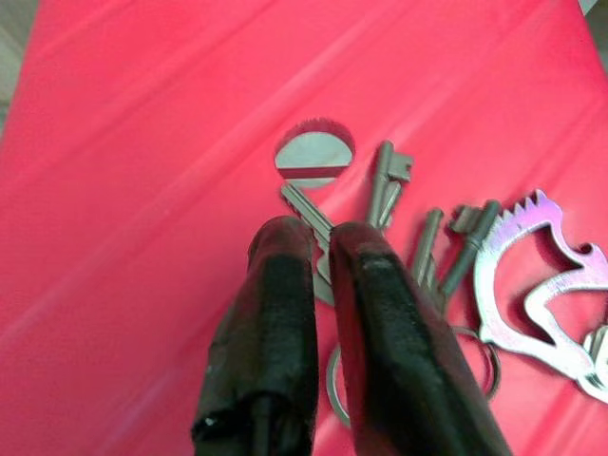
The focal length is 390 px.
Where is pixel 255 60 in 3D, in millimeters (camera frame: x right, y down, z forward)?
(-20, -68, 160)

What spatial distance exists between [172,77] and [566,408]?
0.602 feet

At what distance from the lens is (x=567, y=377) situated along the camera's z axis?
11.9 cm

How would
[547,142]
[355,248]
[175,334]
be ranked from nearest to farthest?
[355,248] < [175,334] < [547,142]

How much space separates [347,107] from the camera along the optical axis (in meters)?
0.153

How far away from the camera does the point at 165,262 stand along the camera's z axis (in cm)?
13.1

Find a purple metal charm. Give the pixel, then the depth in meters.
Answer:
(528, 285), 0.130 meters

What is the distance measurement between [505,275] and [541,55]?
10.0 centimetres

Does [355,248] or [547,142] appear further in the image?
[547,142]

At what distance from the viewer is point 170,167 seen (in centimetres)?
14.4

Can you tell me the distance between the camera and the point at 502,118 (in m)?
0.151

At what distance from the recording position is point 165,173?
143 millimetres

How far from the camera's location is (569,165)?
0.474 ft

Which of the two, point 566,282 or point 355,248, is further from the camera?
point 566,282

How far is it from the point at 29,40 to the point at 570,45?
0.765 feet

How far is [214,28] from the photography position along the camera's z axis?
0.544 feet

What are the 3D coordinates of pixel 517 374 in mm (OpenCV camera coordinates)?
(68, 49, 120)

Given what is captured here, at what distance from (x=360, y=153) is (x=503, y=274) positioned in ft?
0.218
